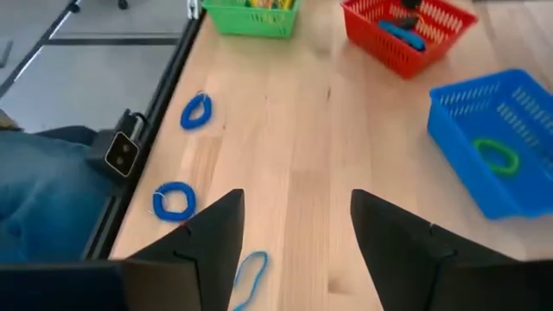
Operator: Suppose you stand behind the camera facing the same way. Which shoulder, right or left, is the blue basket at (494, 107) closer to?
Robot: right
Operator: After spinning the image half a turn, is the blue basket at (494, 107) on the left-hand side?
Robot: yes
